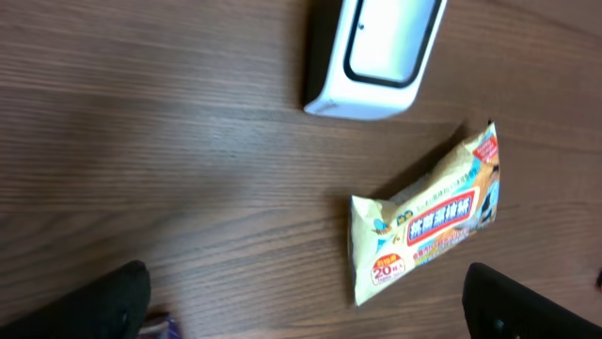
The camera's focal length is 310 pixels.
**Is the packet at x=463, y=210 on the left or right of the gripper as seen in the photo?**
right

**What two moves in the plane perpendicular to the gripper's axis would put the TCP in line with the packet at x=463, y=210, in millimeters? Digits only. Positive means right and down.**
(178, 115)

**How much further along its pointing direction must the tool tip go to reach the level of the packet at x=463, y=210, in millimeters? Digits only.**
212

